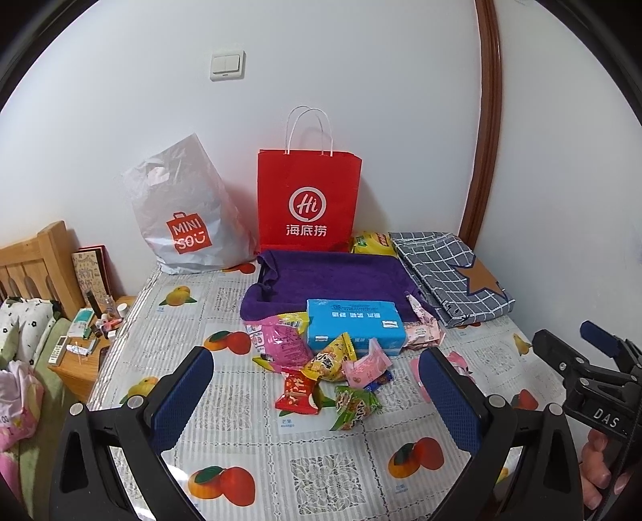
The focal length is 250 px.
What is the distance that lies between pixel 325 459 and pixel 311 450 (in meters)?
0.021

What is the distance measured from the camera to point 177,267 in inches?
20.95

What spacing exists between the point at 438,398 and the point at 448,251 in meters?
0.667

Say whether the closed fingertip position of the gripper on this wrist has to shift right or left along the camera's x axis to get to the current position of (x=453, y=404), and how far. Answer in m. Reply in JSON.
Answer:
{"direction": "right", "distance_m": 0.052}

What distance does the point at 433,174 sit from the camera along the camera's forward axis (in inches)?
26.14

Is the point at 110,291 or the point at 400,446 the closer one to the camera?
the point at 400,446

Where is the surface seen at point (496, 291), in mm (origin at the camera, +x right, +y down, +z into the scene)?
(472, 33, 519)

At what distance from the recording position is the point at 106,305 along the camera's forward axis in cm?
57.3

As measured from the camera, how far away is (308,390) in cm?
30.9

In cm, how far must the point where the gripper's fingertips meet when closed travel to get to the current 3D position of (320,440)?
21.5

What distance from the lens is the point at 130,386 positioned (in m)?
0.276

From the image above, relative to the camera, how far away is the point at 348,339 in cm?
35.0

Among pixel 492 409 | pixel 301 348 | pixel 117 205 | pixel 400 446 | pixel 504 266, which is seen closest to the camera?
pixel 492 409

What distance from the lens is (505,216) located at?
0.595 metres

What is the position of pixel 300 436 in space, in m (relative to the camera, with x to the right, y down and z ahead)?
(-0.020, 0.200, 0.266)

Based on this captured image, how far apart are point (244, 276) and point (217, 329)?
7.04 inches

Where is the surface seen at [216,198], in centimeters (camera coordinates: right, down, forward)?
(-20.9, -16.7, 46.8)

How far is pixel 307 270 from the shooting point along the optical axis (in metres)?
0.594

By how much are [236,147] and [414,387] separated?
2.169 ft

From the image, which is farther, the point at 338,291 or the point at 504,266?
the point at 504,266

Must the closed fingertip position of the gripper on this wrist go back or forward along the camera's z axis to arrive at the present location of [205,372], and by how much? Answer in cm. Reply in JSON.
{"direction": "back", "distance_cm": 3.3}

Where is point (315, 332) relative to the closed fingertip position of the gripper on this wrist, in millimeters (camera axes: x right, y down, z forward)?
(-1, 45, 225)

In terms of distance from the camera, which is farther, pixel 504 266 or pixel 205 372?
pixel 504 266

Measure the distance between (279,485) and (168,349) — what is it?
283mm

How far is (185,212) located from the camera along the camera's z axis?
17.87 inches

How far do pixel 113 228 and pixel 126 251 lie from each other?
9.2 centimetres

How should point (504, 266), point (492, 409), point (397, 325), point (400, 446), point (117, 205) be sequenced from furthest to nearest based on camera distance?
point (504, 266)
point (117, 205)
point (397, 325)
point (400, 446)
point (492, 409)
